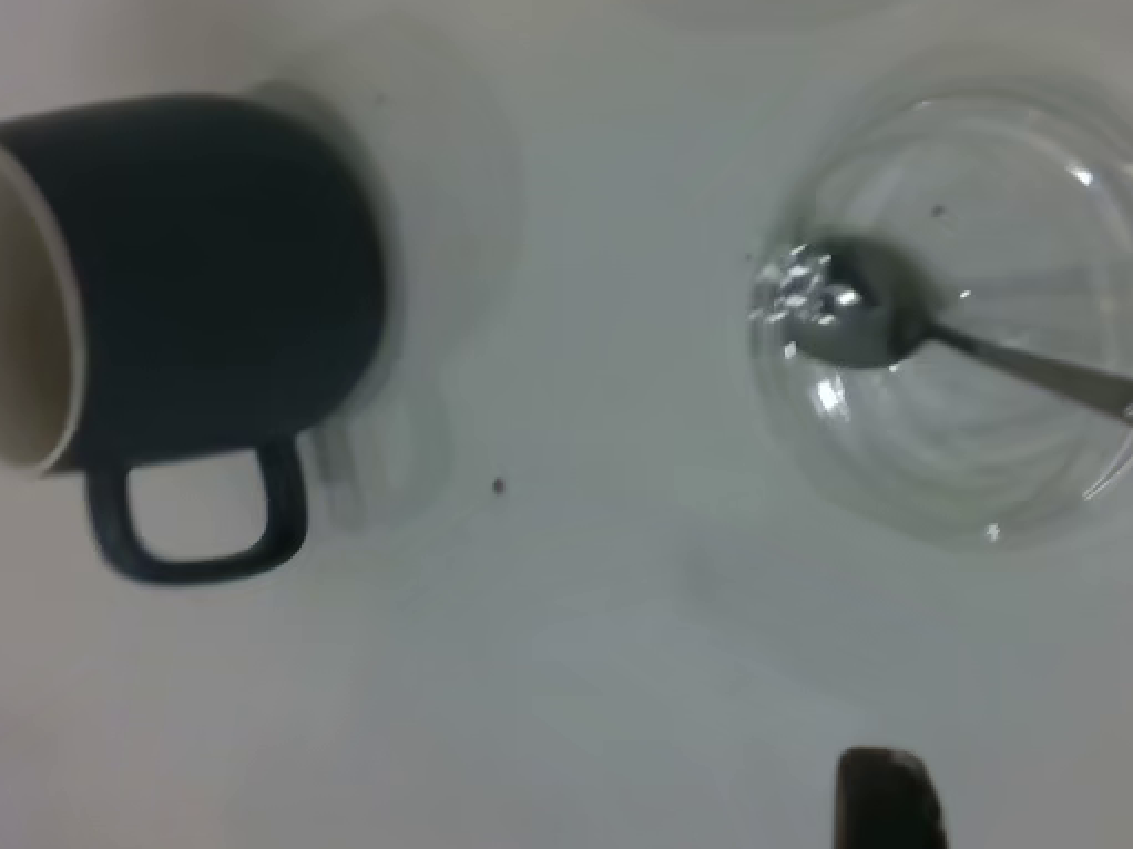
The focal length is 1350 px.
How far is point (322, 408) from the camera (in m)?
0.359
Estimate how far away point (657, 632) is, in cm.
33.0
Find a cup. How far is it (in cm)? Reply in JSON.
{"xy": [174, 256], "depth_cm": 30.5}
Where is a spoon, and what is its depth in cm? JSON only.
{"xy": [859, 309], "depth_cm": 27.4}
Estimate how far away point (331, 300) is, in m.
0.340
